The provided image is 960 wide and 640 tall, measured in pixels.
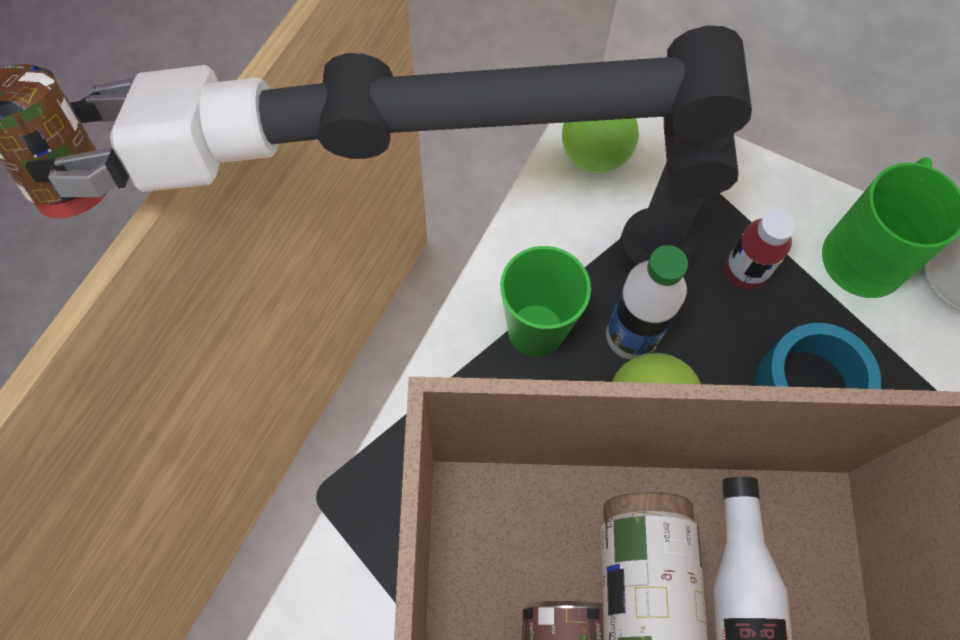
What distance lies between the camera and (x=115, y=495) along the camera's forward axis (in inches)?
36.04

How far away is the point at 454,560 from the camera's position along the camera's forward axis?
766 mm

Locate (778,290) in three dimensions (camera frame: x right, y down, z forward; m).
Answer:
(0.296, -0.029, 0.871)

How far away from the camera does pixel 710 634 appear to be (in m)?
0.75

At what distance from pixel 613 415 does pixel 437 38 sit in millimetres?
1321

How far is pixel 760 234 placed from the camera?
31.34 inches

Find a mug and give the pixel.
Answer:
(908, 214)

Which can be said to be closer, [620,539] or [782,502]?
[620,539]

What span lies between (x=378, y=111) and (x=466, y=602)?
41.5 cm

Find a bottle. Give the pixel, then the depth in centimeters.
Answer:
(648,303), 72.8 centimeters

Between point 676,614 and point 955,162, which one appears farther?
point 955,162

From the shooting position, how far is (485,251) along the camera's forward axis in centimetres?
88.2

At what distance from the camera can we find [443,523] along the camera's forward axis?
77.8 centimetres

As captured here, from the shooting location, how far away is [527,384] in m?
0.60

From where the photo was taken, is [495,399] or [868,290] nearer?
[495,399]

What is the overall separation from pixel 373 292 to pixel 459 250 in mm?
229

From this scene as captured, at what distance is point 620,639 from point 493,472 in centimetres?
20.2

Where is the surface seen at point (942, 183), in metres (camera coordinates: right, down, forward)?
(0.421, -0.124, 0.799)

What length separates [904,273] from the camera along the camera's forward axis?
2.682ft
